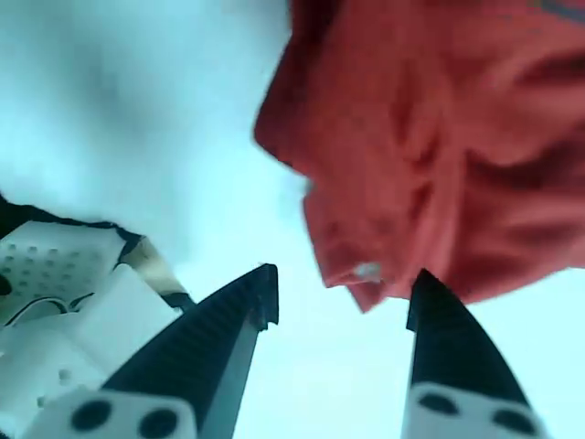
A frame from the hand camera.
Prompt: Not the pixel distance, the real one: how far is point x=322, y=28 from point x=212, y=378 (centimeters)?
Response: ~11.4 centimeters

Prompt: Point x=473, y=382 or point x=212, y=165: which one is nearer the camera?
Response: point x=473, y=382

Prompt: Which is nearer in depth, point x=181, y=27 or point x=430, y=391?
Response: point x=430, y=391

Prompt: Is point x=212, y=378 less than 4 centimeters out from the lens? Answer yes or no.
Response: no

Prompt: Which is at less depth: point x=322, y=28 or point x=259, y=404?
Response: point x=322, y=28

